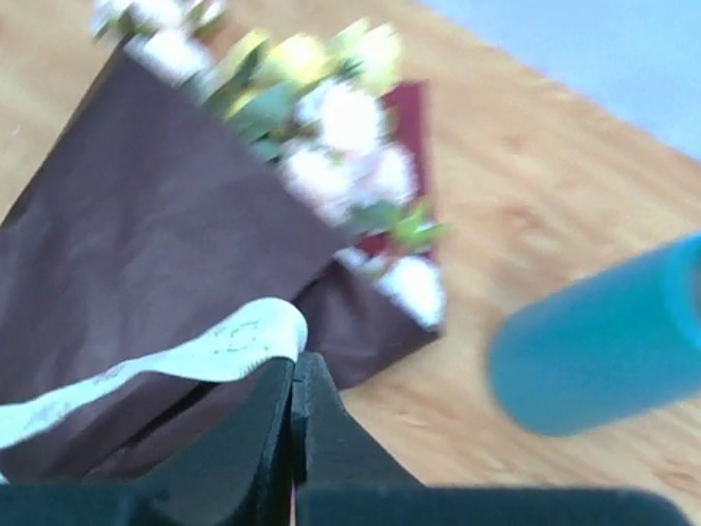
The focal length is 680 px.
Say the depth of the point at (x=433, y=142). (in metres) 0.580 metres
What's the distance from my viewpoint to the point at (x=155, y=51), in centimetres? 48.4 centimetres
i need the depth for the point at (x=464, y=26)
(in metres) 0.631 metres
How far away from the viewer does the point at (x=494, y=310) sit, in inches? 21.2 inches
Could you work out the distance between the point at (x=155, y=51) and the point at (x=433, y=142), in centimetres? 23.6 centimetres
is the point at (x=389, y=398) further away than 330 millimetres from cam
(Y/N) Y
